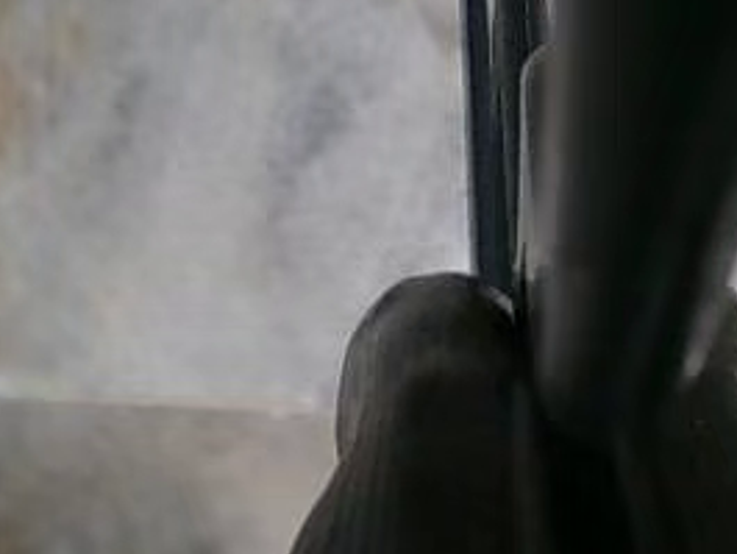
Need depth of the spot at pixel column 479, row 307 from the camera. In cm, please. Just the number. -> 8.1
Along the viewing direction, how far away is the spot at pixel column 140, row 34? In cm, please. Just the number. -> 68.0
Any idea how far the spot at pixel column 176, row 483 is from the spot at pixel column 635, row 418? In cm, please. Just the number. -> 75.2
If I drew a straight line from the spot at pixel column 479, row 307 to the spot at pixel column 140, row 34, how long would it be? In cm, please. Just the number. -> 63.3
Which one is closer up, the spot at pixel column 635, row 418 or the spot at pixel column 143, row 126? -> spot at pixel column 635, row 418
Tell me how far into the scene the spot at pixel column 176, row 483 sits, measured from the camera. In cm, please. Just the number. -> 79.2
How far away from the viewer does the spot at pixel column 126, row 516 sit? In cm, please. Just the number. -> 81.2
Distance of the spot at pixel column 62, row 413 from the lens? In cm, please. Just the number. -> 79.3
